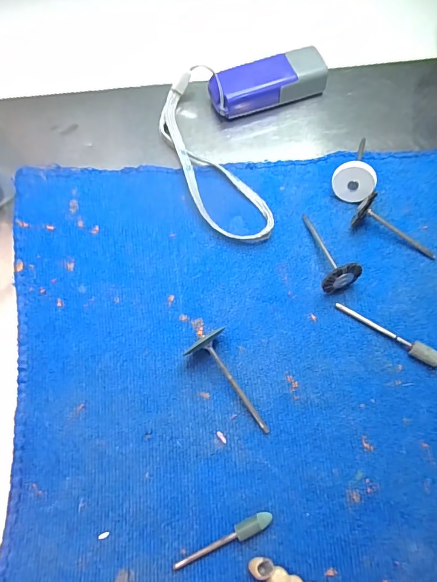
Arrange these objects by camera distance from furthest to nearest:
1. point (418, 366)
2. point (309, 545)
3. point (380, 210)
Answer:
1. point (380, 210)
2. point (418, 366)
3. point (309, 545)

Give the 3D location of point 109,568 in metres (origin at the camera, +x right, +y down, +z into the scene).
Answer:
(-0.042, 0.106, 0.144)

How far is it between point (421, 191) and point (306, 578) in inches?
7.12

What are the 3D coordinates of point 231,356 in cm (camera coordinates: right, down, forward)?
(0.6, 2.9, 17.1)

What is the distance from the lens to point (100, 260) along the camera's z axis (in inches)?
7.57

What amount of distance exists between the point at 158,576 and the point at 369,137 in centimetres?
22.5

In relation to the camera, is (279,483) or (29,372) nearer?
(279,483)

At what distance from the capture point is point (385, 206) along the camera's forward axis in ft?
0.639

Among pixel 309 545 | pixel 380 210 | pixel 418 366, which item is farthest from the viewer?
pixel 380 210

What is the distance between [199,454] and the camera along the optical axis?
157mm

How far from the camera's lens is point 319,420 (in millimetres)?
159

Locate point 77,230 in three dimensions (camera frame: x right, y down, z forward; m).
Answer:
(-0.068, -0.028, 0.199)

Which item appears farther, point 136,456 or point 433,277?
point 433,277

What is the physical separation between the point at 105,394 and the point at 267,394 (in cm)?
7.0

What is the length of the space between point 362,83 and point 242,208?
107 mm

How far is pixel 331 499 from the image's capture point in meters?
0.147

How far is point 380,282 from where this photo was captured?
0.589ft

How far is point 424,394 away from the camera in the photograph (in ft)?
0.525

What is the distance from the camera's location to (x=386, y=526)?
0.468 ft

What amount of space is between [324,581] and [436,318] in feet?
0.387

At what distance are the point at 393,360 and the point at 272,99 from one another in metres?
0.148

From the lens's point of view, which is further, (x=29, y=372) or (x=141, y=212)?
(x=141, y=212)

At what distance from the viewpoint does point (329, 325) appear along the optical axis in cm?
17.4
